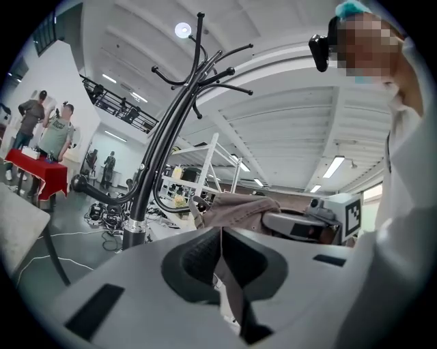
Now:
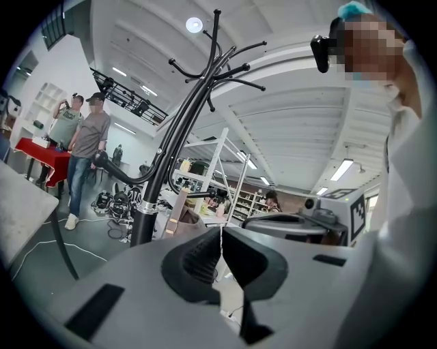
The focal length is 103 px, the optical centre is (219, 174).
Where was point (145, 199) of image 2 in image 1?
[131, 217]
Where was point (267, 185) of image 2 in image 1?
[261, 187]
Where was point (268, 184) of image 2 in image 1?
[262, 185]
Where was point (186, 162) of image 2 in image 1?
[178, 169]
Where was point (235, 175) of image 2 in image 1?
[228, 178]
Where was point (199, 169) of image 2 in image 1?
[192, 175]
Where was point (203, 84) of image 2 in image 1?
[187, 92]
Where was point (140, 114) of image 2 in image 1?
[130, 122]
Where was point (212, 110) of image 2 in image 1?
[199, 117]
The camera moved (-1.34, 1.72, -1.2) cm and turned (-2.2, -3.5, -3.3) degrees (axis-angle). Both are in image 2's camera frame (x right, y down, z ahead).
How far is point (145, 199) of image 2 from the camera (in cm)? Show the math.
Match in image 1: (131, 217)
Lens distortion: too large to triangulate
Depth by eye: about 19.2 cm
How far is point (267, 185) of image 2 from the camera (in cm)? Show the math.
Match in image 1: (261, 187)
Lens distortion: small
With the camera's turn undone = (261, 187) rotated by (2.2, 3.5, 3.3) degrees = (268, 186)
Parallax in x = 268 - 267 = 1 px, too small to triangulate
Depth by eye: about 505.0 cm
